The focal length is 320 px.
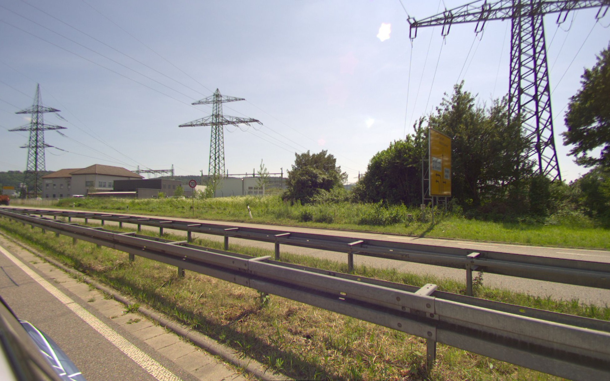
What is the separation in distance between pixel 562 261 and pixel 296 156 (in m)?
29.7

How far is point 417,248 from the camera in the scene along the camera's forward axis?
10681 millimetres

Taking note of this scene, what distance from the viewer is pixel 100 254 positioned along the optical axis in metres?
7.28

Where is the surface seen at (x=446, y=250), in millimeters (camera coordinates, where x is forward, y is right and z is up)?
(10170, 4695, -1908)

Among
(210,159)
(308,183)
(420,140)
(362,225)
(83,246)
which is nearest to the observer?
(83,246)

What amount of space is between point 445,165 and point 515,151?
625 cm

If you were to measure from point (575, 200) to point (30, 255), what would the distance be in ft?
81.8

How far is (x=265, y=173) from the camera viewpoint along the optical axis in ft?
126

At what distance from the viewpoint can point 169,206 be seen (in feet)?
128

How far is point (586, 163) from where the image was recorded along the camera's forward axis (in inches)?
959

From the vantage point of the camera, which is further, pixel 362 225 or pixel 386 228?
pixel 362 225

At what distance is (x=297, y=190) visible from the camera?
1224 inches

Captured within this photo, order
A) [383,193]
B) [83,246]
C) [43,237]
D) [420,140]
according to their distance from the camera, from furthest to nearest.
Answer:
[383,193] > [420,140] > [43,237] > [83,246]

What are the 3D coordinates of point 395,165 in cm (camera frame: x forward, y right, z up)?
(2496, 750, 183)

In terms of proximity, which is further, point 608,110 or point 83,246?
point 608,110

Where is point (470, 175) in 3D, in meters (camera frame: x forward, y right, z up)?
(22.62, 12.17, 0.97)

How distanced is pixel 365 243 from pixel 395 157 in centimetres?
1511

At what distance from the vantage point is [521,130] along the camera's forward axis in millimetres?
20704

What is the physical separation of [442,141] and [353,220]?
6546 mm

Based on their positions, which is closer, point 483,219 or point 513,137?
point 483,219

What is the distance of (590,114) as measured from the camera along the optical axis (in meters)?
20.2

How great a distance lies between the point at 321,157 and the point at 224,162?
3578 cm

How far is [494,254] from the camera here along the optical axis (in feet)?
31.0
